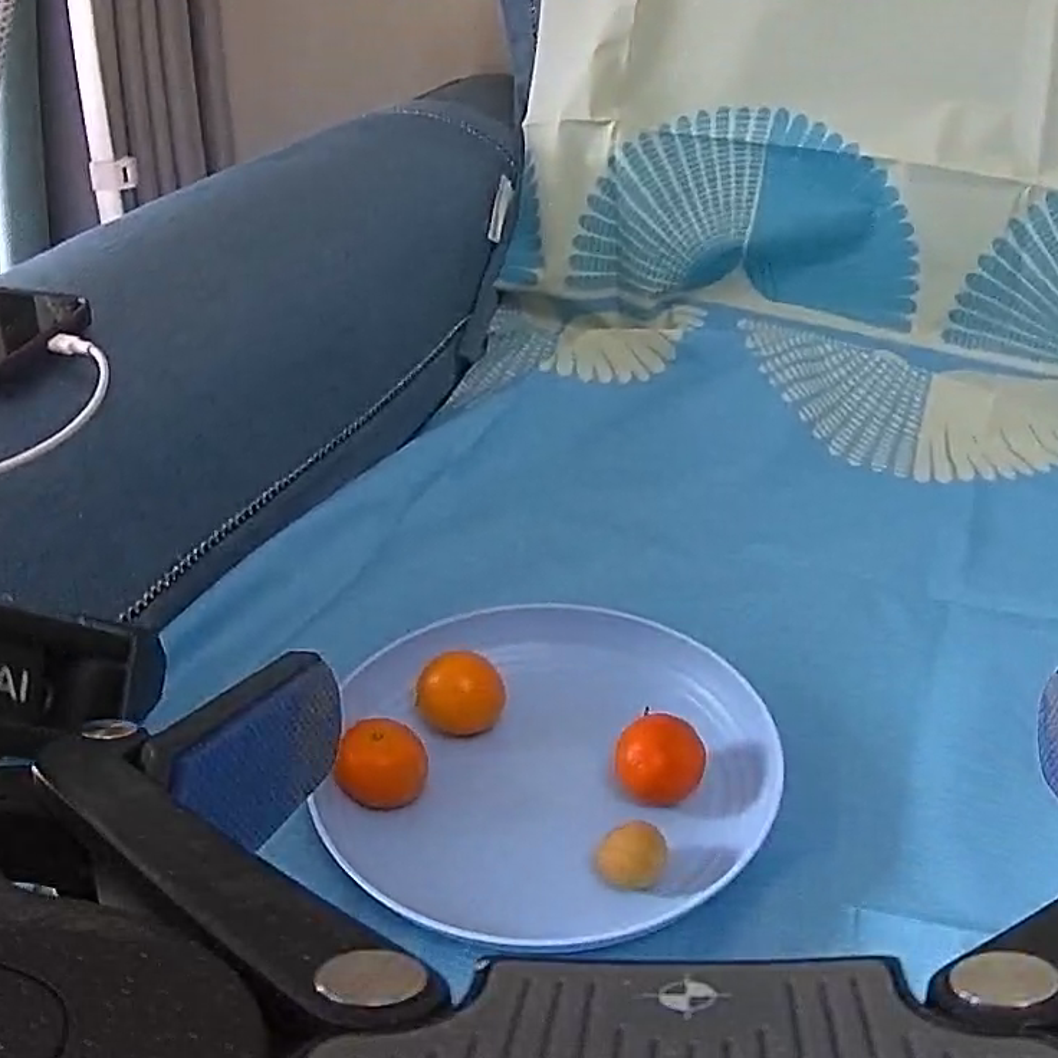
Operator: Should I tell a person facing the camera to turn to their left from the small fruit at (659, 758) to find the orange fruit at (380, 758)?
Robot: no
Operator: Which side of the orange fruit at (380, 758) needs a block so the small fruit at (659, 758) can't slide sideways into it, right or left, from the camera's view?
Robot: right
